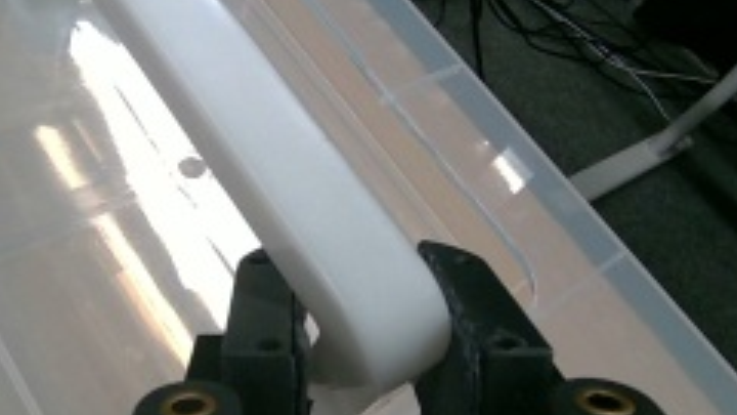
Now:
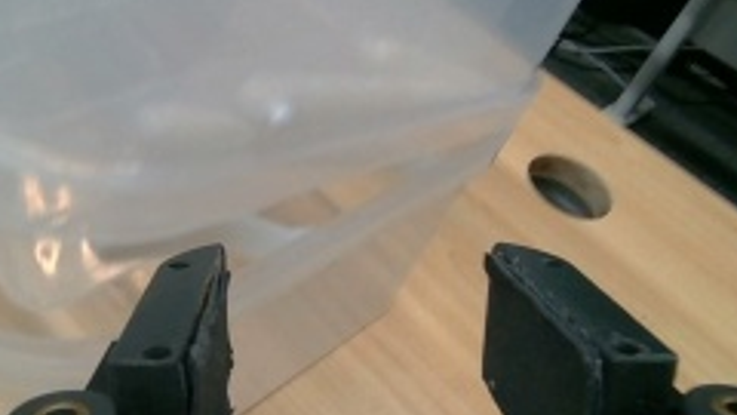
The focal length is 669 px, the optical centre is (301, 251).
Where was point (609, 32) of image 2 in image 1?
[662, 51]
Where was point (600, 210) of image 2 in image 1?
out of view
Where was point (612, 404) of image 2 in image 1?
on the gripper
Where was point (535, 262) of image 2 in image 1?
on the gripper
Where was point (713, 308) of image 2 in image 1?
out of view
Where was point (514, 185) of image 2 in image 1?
out of view
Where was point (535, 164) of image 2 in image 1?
out of view
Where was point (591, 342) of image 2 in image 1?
on the gripper
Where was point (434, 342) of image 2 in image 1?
out of view
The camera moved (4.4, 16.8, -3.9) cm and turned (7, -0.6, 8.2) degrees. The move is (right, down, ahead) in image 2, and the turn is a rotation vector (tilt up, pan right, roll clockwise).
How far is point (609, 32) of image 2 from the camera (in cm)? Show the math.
Match in image 1: (662, 51)
Lens distortion: small
With the camera's turn undone = (662, 51) rotated by (-7, 0.6, -8.2) degrees = (633, 88)
Parallax in y = 88 - 32 = 56 px
Pixels from centre = 88 - 251 = -163 px
Depth = (focal length × move down - pixels from centre × move ahead) / parallax = (669 × 16.8 - (-163) × (-3.9)) / 56 = (11239.2 - 635.7) / 56 = 10603.5 / 56 = 189.3 cm
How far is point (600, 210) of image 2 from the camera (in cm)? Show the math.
Match in image 1: out of view, so can't triangulate
Depth ≈ 36.1 cm
